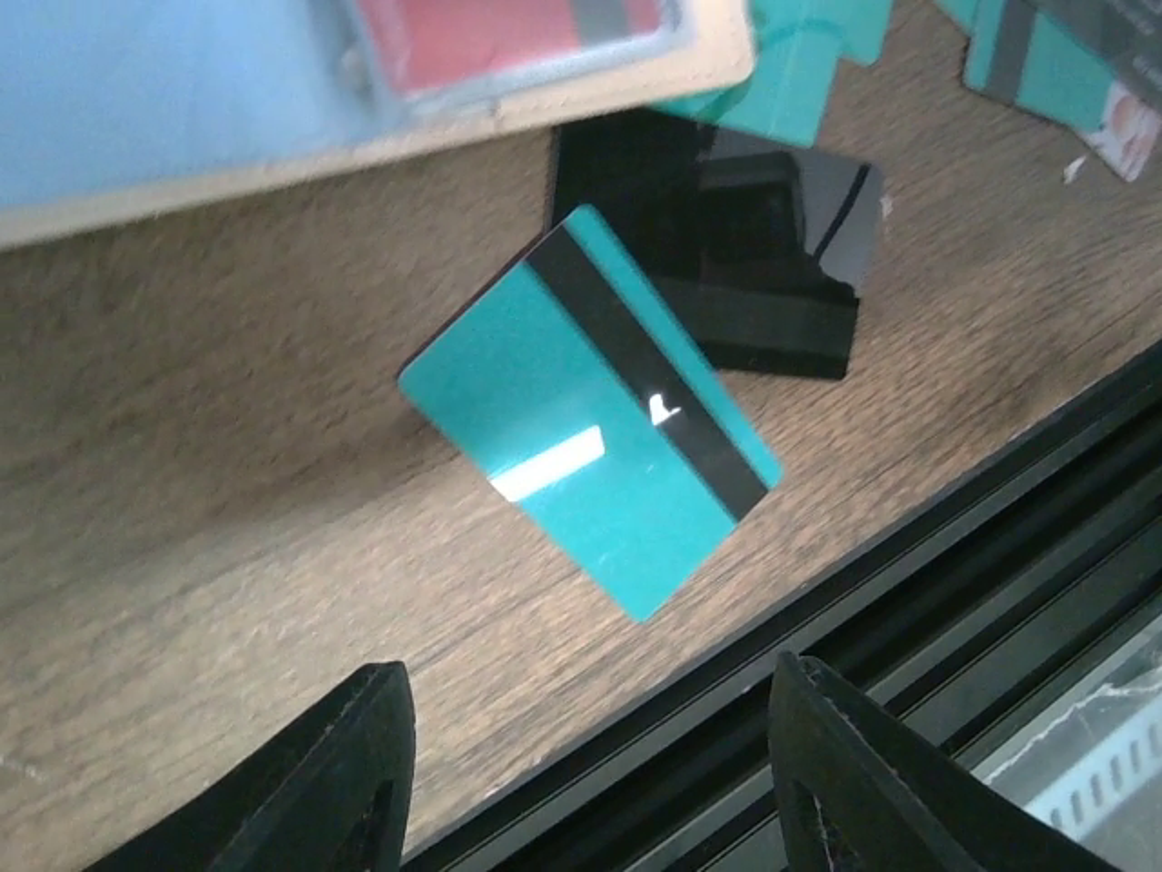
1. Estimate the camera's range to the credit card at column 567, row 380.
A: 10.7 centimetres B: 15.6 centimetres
B
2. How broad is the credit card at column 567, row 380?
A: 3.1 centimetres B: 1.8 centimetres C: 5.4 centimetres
C
